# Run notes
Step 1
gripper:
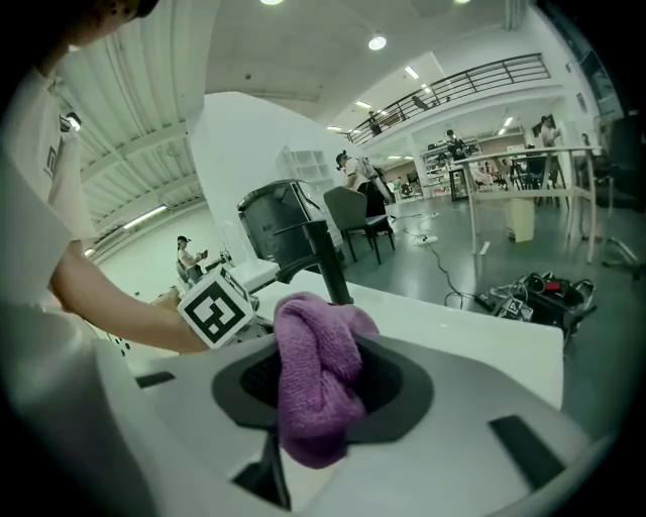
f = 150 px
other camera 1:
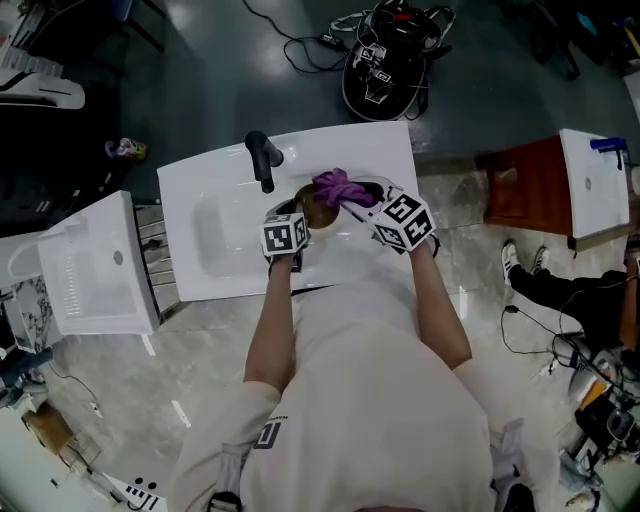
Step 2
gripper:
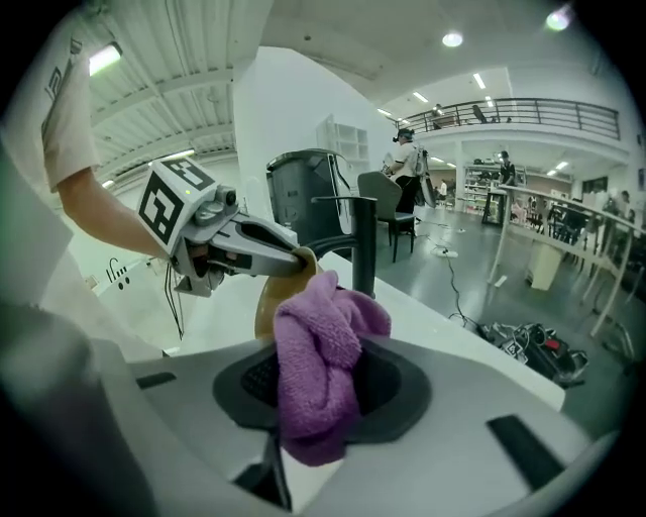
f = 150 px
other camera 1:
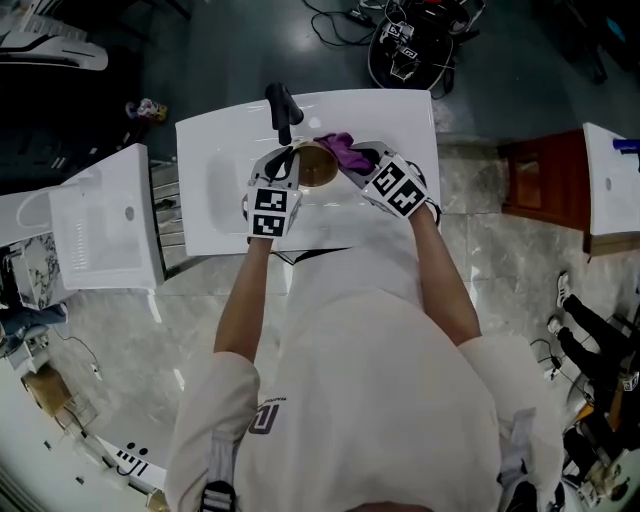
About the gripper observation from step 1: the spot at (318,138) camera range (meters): 2.80
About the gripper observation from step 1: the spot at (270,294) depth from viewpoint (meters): 0.49
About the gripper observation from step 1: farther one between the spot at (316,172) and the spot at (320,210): spot at (316,172)
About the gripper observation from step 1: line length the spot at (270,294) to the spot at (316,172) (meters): 2.68
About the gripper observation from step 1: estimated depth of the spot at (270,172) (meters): 2.13
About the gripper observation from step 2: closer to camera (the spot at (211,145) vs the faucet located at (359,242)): faucet located at (359,242)
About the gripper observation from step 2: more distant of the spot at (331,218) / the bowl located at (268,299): spot at (331,218)
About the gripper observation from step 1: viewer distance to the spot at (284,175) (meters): 2.35
